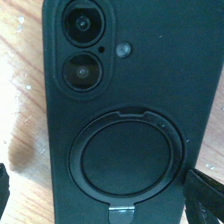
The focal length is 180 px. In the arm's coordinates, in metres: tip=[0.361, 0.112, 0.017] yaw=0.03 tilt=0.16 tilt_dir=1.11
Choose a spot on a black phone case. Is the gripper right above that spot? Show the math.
Black phone case: pixel (131, 116)
Where the gripper would land: (97, 173)
Gap right in the picture ≈ 0.014 m
Gap up in the picture ≈ 0.034 m
Picture right, in the arm's axes = (cos(yaw), sin(yaw)) = (cos(0.03), sin(0.03)) = (1.000, 0.030)
Picture up, in the arm's axes = (-sin(yaw), cos(yaw)) = (-0.030, 1.000)
Move = gap right × picture right + gap up × picture up = 0.014 × (1.000, 0.030) + 0.034 × (-0.030, 1.000) = (0.013, 0.034) m
Target = tip + move = (0.361, 0.112) + (0.013, 0.034) = (0.374, 0.146) m
Length of the move = √(0.013² + 0.034²) = 0.036 m
Lined up (within 0.02 m)? 0.036 ≥ 0.02, so no
